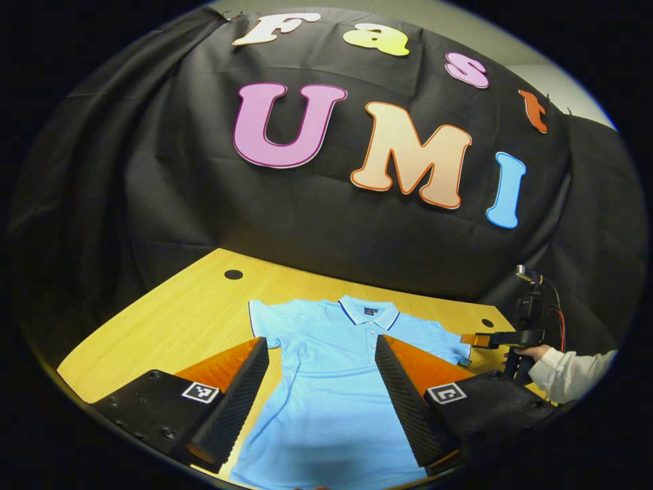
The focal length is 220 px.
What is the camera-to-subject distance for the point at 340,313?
47.2cm

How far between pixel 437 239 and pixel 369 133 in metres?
0.388

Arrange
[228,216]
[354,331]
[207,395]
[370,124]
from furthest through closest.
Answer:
[228,216] > [370,124] > [354,331] > [207,395]

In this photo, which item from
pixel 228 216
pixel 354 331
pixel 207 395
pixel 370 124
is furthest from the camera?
pixel 228 216

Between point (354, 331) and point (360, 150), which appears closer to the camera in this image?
point (354, 331)

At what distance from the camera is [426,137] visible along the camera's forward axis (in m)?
0.484

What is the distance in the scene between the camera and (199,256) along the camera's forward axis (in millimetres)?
646

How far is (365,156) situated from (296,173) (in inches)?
7.46

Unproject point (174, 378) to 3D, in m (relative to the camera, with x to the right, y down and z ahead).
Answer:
(-0.070, 0.069, 0.063)

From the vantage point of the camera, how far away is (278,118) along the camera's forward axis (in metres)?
0.492

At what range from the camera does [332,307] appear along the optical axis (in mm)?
486

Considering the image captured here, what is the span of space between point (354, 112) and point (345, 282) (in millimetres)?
553

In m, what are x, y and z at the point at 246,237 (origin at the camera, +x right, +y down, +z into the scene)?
(-0.244, -0.028, 0.634)

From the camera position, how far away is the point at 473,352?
39.1cm

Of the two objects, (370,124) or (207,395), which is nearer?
(207,395)

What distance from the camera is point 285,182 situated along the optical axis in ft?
1.836

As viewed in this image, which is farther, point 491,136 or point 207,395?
point 491,136

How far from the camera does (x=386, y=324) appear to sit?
46.5 cm

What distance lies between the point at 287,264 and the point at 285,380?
0.426 m

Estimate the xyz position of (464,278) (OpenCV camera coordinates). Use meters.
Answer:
(0.457, 0.121, 0.612)

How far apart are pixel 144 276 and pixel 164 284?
15.50 inches

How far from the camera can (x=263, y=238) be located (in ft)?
2.069

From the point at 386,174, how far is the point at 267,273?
44.3cm
